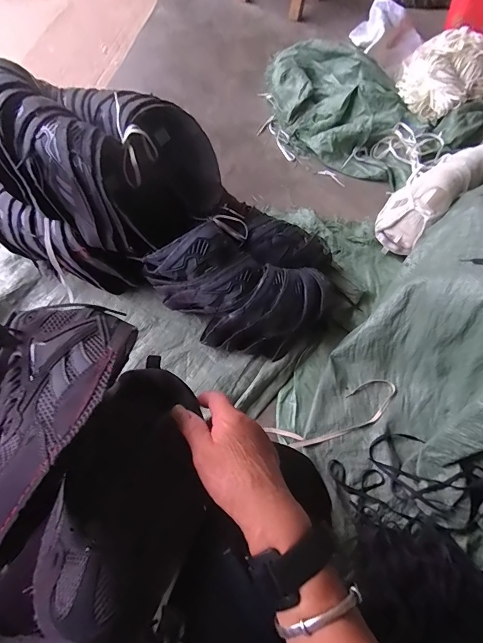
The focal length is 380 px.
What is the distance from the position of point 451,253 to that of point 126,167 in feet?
2.24

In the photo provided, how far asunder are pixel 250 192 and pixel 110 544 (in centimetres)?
101.9

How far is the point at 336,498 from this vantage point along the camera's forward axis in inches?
28.37

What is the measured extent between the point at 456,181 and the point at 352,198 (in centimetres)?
29.1

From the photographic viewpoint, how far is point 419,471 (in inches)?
31.08

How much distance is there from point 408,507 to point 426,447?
0.13 metres

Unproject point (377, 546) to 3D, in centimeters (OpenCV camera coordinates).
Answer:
(24.3, 40.1, 67.7)

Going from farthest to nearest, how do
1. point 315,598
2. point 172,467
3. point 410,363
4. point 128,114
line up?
point 410,363, point 128,114, point 172,467, point 315,598

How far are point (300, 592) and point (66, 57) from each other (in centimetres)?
188.4

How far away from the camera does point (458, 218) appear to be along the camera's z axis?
80.9cm

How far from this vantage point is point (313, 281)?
84.0cm

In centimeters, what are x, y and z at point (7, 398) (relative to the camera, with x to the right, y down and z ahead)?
(-17.8, 5.9, 28.9)

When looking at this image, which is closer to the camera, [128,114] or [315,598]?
[315,598]

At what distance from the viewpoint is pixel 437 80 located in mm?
1346

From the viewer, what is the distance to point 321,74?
4.836 ft

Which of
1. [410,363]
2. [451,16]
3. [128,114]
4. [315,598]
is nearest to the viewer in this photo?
[315,598]

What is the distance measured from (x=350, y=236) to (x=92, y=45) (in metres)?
1.34

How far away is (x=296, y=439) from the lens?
2.632 feet

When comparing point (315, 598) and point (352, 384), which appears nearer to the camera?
point (315, 598)

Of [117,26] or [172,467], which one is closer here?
[172,467]

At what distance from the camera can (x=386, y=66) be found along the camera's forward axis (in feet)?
5.12

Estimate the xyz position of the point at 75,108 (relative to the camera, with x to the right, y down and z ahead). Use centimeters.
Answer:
(-34.8, -44.7, 79.6)

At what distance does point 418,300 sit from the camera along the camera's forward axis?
78.8 centimetres
